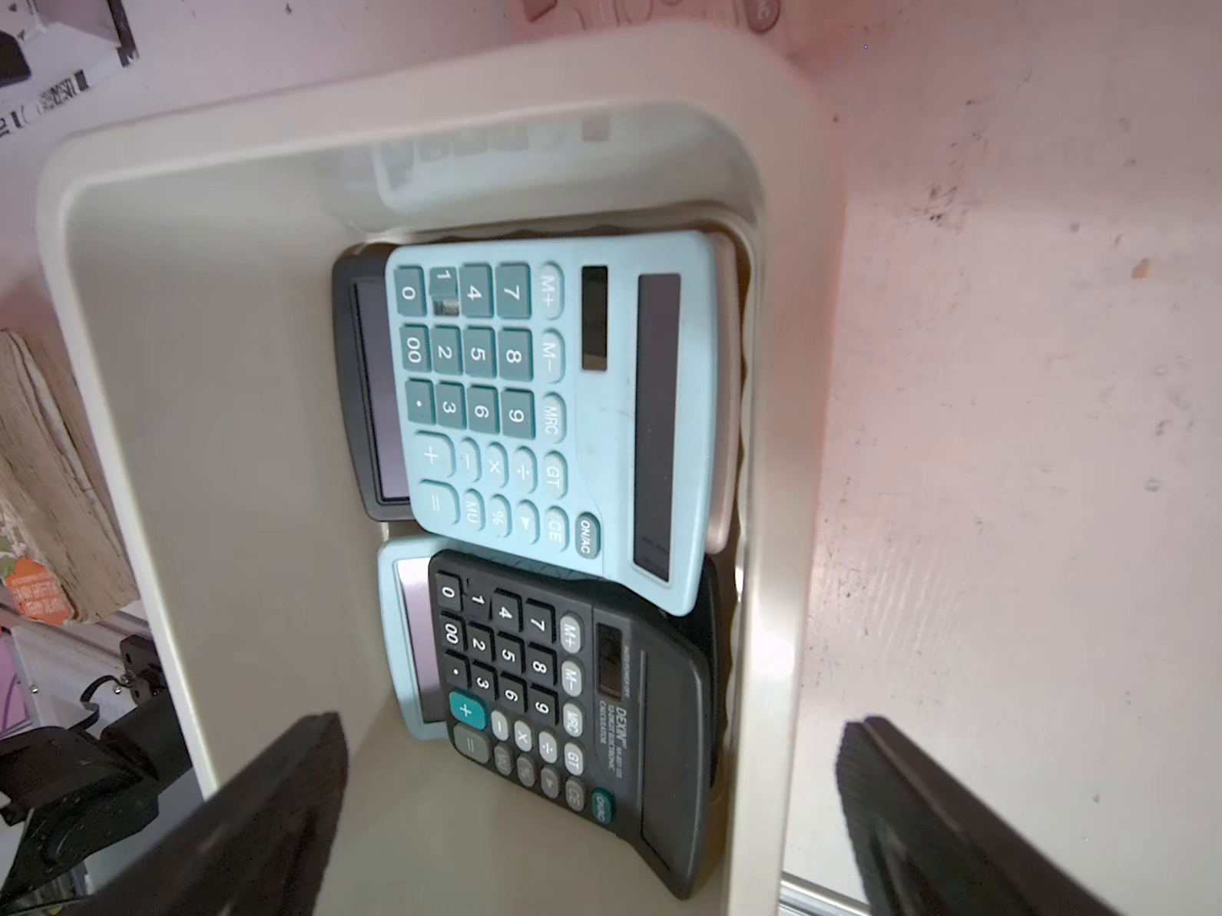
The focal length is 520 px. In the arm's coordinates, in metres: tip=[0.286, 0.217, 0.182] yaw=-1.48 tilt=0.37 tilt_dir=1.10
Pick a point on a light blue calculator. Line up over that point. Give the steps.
Light blue calculator: pixel (552, 338)
Where the gripper would land: (687, 540)
Offset right in the picture ~ -0.055 m
Offset up in the picture ~ 0.062 m
Picture right, in the arm's axes = (cos(yaw), sin(yaw)) = (cos(-1.48), sin(-1.48)) = (0.091, -0.996)
Picture up, in the arm's axes = (-sin(yaw), cos(yaw)) = (0.996, 0.091)
Move = offset right * picture right + offset up * picture up = -0.055 * (0.091, -0.996) + 0.062 * (0.996, 0.091) = (0.057, 0.060) m
Goal = tip + move = (0.286, 0.217) + (0.057, 0.060) = (0.343, 0.277) m
Length of the move = sqrt(0.057**2 + 0.060**2) = 0.083 m
Lined up already (within 0.02 m)? 0.083 >= 0.02, so no
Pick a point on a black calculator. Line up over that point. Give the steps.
Black calculator: pixel (577, 683)
Where the gripper would land: (687, 540)
Offset right in the picture ~ -0.048 m
Offset up in the picture ~ -0.080 m
Picture right, in the arm's axes = (cos(yaw), sin(yaw)) = (cos(-1.48), sin(-1.48)) = (0.091, -0.996)
Picture up, in the arm's axes = (-sin(yaw), cos(yaw)) = (0.996, 0.091)
Move = offset right * picture right + offset up * picture up = -0.048 * (0.091, -0.996) + (-0.080) * (0.996, 0.091) = (-0.084, 0.041) m
Goal = tip + move = (0.286, 0.217) + (-0.084, 0.041) = (0.202, 0.258) m
Length of the move = sqrt((-0.084)**2 + 0.041**2) = 0.093 m
Lined up already (within 0.02 m)? 0.093 >= 0.02, so no
